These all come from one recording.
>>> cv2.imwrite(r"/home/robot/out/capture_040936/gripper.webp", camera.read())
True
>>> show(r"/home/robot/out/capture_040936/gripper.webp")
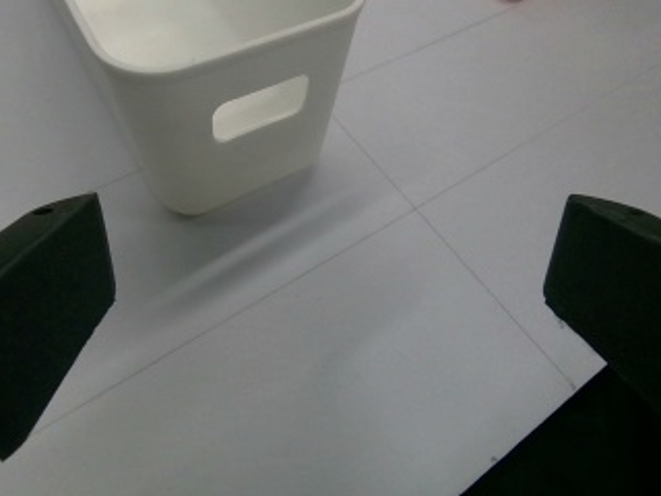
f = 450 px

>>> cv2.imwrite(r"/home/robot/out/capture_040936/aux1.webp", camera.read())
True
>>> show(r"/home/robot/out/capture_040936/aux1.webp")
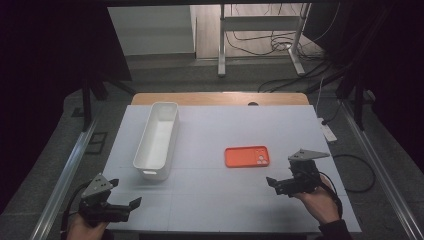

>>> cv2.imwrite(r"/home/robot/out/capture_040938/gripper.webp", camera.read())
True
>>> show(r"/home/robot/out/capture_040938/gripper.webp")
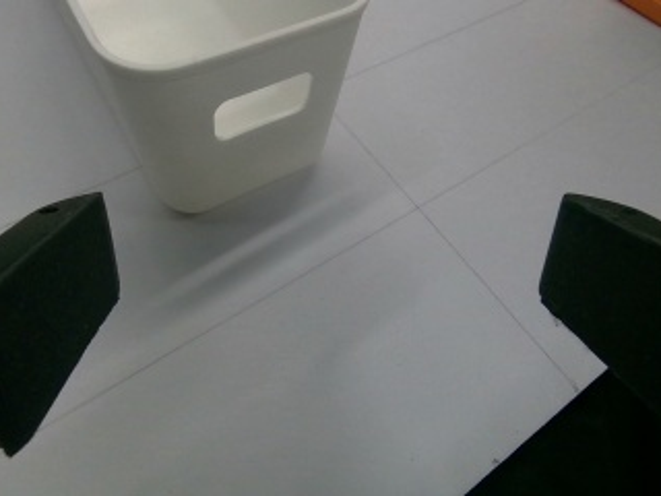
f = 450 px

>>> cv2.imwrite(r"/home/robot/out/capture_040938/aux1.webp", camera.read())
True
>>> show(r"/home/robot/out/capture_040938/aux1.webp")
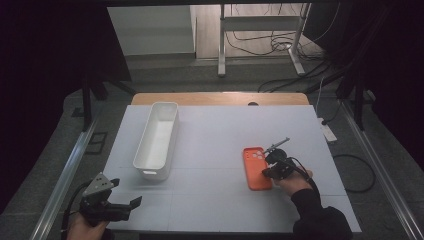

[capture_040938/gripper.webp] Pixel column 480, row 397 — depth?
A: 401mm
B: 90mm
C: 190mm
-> C
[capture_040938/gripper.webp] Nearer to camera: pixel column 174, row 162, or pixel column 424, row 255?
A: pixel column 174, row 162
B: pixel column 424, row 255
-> A
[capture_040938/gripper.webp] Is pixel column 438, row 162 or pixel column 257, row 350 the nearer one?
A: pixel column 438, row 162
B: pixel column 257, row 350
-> B
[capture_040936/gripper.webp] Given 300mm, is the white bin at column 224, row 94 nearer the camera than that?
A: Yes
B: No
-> A
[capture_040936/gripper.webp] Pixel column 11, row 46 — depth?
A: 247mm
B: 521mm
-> A
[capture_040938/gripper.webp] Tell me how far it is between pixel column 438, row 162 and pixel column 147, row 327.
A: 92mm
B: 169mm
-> B
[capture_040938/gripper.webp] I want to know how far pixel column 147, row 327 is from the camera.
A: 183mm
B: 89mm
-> A
